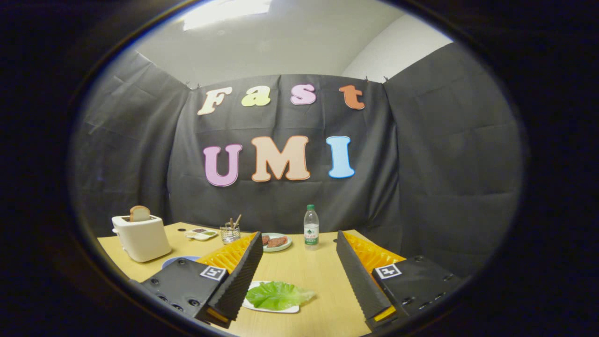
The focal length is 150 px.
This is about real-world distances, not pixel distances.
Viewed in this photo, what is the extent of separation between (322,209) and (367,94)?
1115 mm

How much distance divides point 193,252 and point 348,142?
114.5 cm

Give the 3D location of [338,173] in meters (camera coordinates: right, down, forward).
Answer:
(0.220, -0.008, 0.964)

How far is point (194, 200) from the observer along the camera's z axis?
88.3 cm

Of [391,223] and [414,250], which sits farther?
[391,223]

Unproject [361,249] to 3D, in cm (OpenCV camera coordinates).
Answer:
(4.6, 7.0, 10.5)

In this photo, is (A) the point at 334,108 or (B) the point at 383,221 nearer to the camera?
(B) the point at 383,221

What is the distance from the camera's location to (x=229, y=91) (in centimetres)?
101.0

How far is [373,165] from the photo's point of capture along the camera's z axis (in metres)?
0.94

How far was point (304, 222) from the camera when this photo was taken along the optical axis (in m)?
0.60

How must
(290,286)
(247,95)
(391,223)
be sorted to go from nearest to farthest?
(290,286) → (391,223) → (247,95)

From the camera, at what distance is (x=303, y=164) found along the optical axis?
0.97 m

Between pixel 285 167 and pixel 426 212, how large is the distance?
971mm

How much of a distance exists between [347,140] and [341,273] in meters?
0.90

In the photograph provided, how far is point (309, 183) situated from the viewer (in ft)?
3.12

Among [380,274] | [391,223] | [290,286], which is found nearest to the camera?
[380,274]

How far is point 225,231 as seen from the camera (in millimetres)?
606

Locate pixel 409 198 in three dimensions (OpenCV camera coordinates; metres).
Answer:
(0.713, 0.188, 0.851)

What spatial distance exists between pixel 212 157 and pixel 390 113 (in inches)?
55.48

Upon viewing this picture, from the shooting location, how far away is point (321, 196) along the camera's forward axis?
94.5 cm

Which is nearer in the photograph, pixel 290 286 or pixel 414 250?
pixel 290 286

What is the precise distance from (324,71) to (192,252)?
2.77 meters

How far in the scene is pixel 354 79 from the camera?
1076 mm
